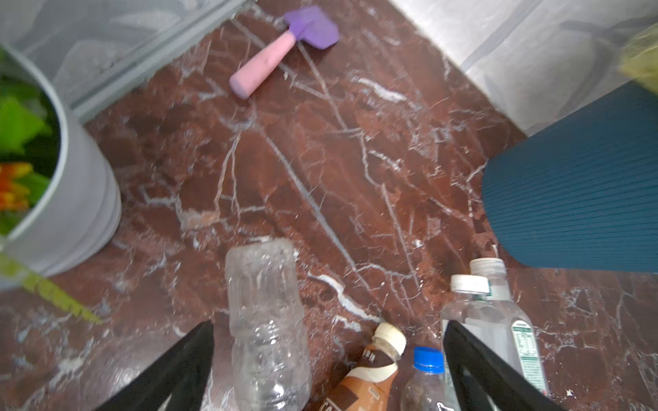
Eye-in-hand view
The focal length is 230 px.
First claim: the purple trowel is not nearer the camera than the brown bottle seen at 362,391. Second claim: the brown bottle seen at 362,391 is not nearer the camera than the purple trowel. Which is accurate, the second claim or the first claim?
The first claim
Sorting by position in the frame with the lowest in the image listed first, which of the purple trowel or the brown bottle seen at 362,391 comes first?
The brown bottle
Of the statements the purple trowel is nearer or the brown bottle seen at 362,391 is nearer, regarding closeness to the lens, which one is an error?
The purple trowel is nearer
